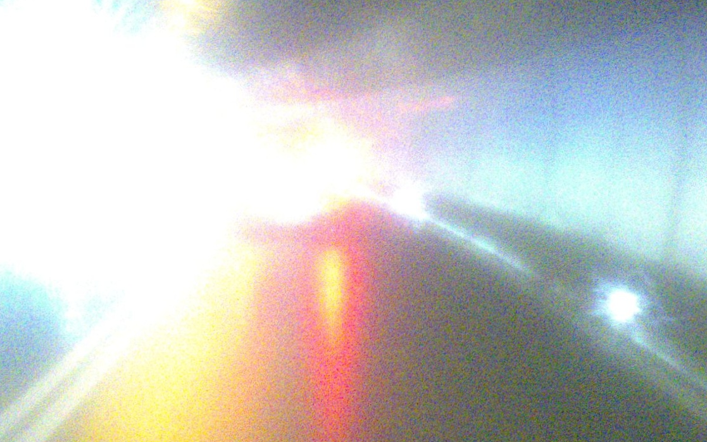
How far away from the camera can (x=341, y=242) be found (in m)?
30.8

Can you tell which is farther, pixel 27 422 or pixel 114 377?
pixel 114 377

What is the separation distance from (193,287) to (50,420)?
9.31 metres

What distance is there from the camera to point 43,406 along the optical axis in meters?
11.8

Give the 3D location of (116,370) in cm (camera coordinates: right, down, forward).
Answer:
(-150, 93, 1377)

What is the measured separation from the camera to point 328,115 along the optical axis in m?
30.8

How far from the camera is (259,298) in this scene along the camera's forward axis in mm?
30769

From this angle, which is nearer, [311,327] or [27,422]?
[27,422]

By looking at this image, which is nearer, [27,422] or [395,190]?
[27,422]

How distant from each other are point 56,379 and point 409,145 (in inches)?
709

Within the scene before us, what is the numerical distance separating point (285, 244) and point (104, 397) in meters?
18.5

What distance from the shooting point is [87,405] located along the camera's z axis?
1158 centimetres

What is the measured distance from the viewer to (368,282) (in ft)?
100

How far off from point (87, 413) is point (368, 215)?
19.0m

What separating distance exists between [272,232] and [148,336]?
14.7 m

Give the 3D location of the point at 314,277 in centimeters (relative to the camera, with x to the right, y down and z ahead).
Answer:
(-55, 78, 3071)

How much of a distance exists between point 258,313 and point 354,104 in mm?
3247

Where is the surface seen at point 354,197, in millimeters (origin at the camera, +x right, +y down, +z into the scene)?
(18, -326, 30816)

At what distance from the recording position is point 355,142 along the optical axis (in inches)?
1211

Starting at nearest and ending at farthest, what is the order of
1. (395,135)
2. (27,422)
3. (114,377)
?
(27,422) < (114,377) < (395,135)

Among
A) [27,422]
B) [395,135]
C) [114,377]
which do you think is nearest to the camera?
[27,422]

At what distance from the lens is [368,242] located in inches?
1209

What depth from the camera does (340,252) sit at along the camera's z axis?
101 ft
